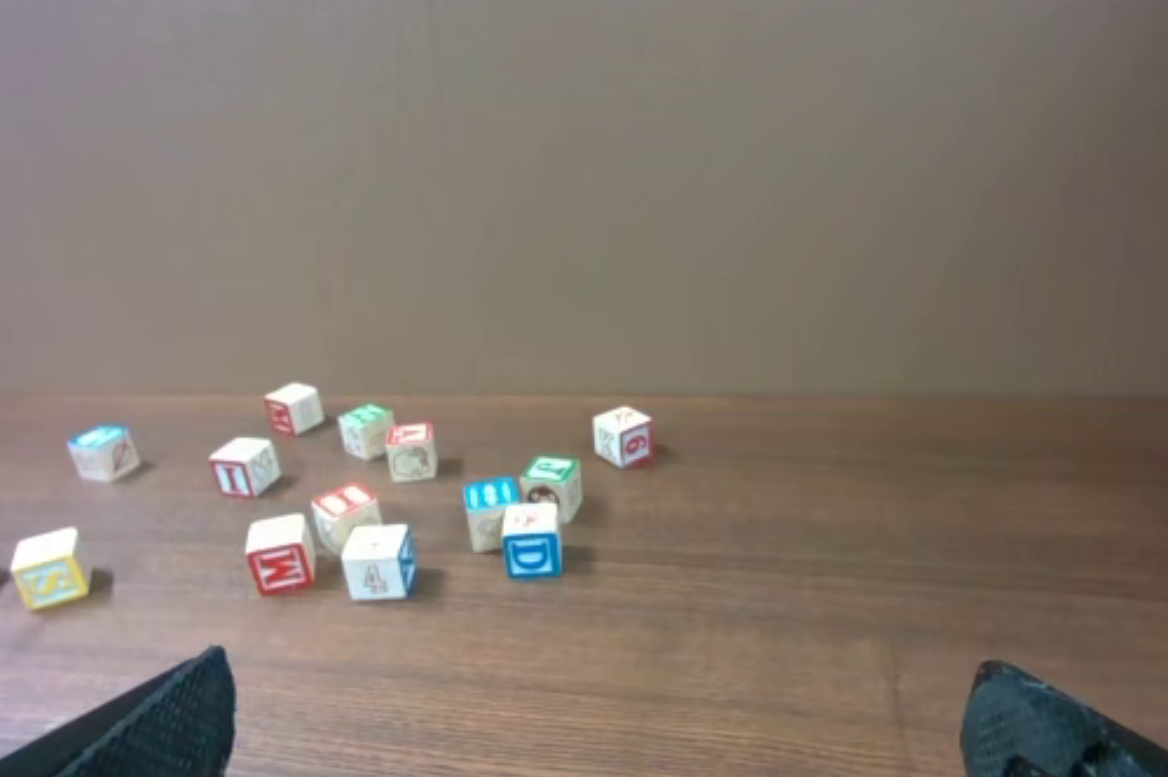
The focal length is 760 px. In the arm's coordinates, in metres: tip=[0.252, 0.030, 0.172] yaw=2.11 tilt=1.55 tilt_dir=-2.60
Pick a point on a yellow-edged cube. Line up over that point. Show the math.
Yellow-edged cube: at (52, 576)
Going straight down, the gripper lands: below the image
Gap right in the image ~ -0.317 m
Gap up in the image ~ 0.268 m
Image right, in the arm's axes = (cos(yaw), sin(yaw)) = (cos(2.11), sin(2.11)) = (-0.513, 0.858)
Image up, in the arm's axes = (-sin(yaw), cos(yaw)) = (-0.858, -0.513)
Move = gap right * image right + gap up * image up = -0.317 * (-0.513, 0.858) + 0.268 * (-0.858, -0.513) = (-0.067, -0.409) m
Target = tip + move = (0.252, 0.030) + (-0.067, -0.409) = (0.185, -0.379) m
Length of the move = sqrt((-0.067)**2 + (-0.409)**2) = 0.414 m
Lined up to begin with (within 0.02 m)? 0.414 >= 0.02, so no
